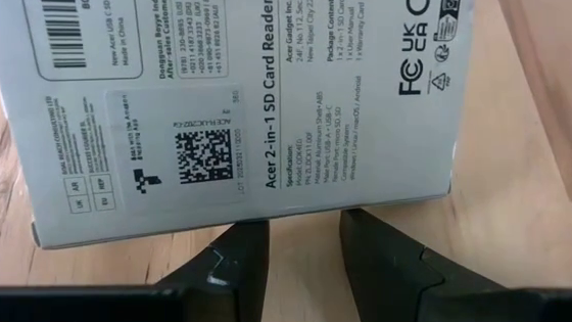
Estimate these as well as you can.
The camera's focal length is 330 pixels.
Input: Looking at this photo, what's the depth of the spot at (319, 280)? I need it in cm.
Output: 10.7 cm
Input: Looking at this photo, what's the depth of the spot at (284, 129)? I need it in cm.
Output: 7.9 cm
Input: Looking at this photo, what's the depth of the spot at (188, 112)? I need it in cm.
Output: 7.3 cm
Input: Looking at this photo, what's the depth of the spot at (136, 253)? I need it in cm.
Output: 11.2 cm
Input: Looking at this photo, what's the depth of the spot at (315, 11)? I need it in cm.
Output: 7.3 cm
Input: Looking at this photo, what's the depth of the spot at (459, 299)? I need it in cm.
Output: 5.0 cm
